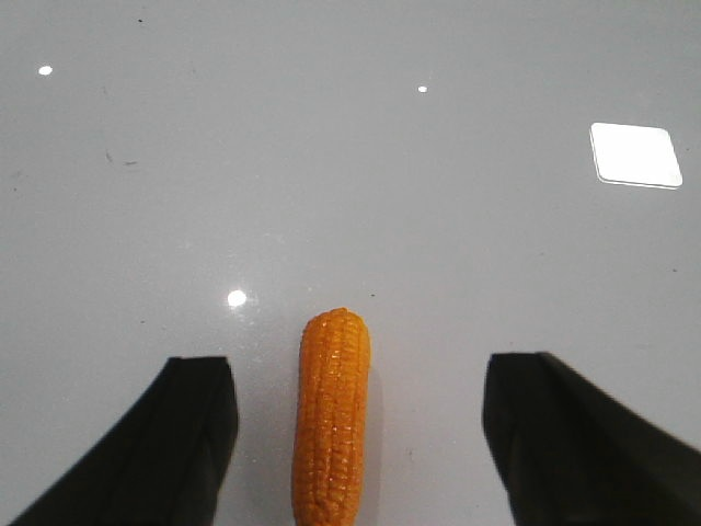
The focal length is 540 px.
Q: Camera distance of the corn? A rough figure will do.
A: 30 cm
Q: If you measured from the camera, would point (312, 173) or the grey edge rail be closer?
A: I can't see the grey edge rail here.
Q: How much distance separates the camera from point (477, 193)? A rough figure will do.
A: 45 cm
